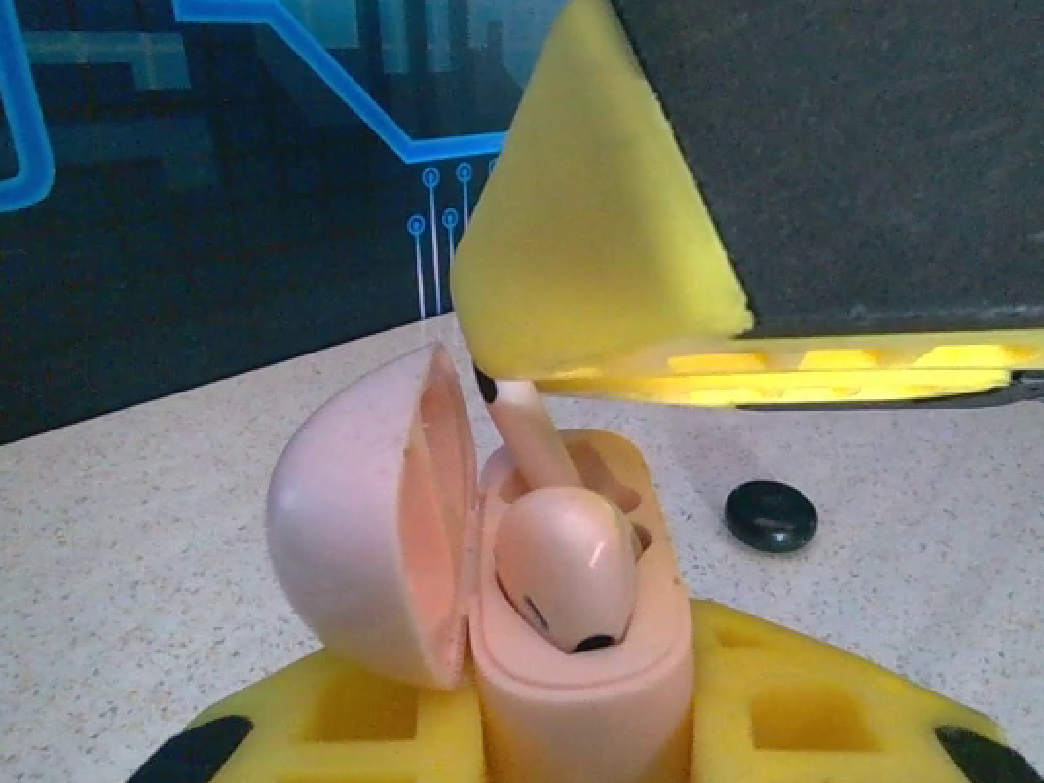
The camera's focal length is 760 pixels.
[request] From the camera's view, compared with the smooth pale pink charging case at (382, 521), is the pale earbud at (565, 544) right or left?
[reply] Right.
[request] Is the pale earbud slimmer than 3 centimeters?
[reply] Yes.
